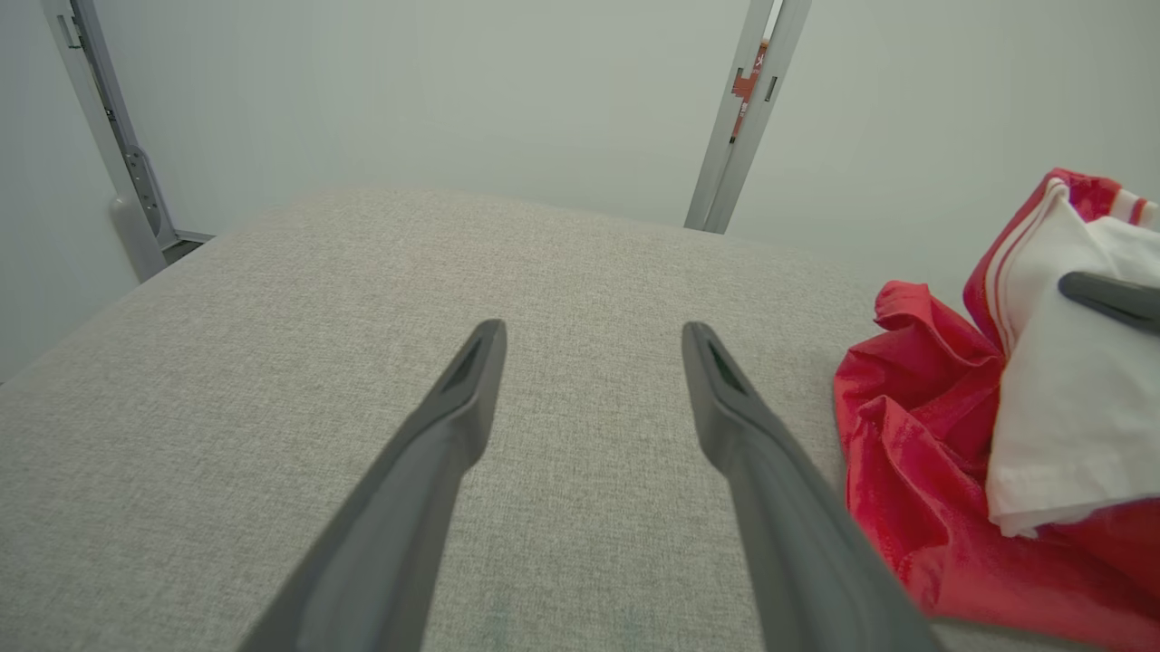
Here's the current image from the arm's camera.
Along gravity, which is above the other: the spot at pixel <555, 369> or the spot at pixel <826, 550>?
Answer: spot at pixel <826, 550>
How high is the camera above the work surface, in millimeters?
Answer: 187
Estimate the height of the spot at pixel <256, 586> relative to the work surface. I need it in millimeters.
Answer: 0
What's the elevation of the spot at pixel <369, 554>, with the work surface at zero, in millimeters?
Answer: 123
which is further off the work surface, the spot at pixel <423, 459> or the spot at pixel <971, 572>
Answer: spot at pixel <423, 459>
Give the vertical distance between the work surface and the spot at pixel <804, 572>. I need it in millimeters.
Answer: 130
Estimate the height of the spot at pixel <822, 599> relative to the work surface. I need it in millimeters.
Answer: 131
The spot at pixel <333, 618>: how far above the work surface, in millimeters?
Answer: 123
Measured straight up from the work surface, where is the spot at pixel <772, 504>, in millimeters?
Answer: 129
